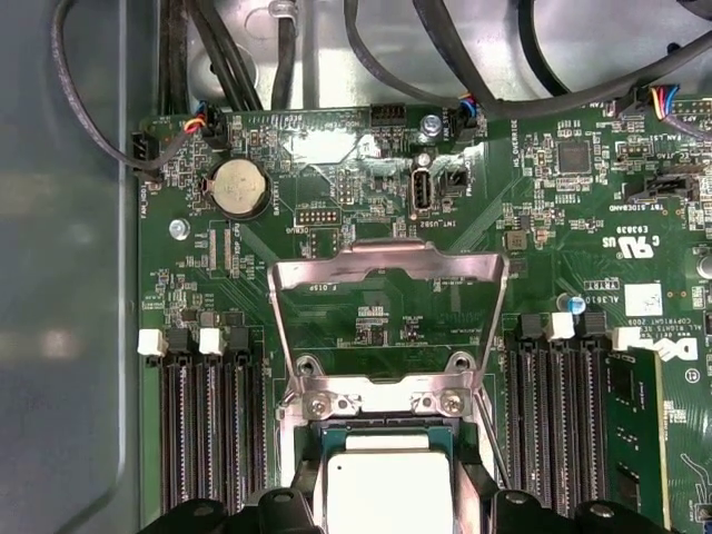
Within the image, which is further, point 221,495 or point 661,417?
point 221,495

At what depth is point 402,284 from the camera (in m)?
0.16

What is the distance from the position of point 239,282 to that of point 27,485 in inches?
3.28

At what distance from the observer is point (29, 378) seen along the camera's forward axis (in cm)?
11.5

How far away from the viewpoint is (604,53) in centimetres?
17.6

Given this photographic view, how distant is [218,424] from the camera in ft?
0.52

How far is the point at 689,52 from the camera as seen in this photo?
14.7 centimetres

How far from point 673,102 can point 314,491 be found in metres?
0.18

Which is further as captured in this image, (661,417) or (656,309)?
(656,309)

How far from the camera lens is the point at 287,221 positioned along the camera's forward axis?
163mm

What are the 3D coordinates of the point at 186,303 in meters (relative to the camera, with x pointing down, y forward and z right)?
(0.011, 0.163, -0.062)

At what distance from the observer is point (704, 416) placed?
155mm

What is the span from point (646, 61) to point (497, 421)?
0.506 ft

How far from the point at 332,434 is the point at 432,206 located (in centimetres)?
8.9

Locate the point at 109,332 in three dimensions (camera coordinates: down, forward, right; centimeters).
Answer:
(2.0, 15.0, -8.4)

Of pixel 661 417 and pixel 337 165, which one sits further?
pixel 337 165

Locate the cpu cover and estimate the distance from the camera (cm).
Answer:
(385, 257), 15.7 cm

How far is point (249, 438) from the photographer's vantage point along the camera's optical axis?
0.16 meters
